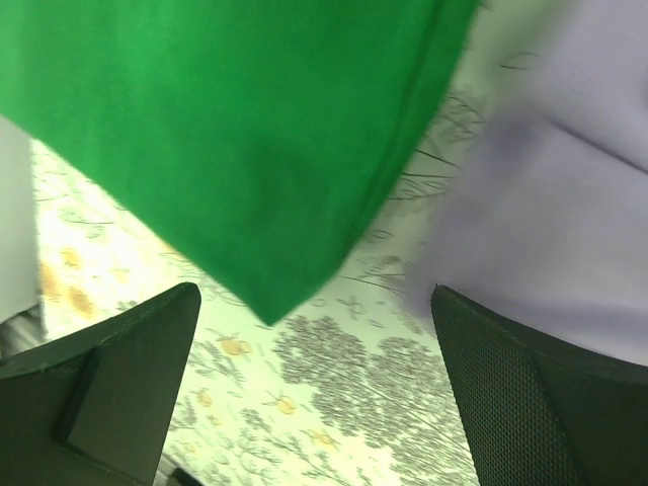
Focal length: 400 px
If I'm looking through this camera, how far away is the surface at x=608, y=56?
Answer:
Approximately 110 mm
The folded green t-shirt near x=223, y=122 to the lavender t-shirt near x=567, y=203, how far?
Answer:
Approximately 126 mm
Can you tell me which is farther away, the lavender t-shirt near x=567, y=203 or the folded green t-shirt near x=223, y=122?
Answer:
The folded green t-shirt
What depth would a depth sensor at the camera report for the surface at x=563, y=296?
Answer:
Approximately 141 mm
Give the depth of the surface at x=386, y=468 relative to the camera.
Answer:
Approximately 217 mm
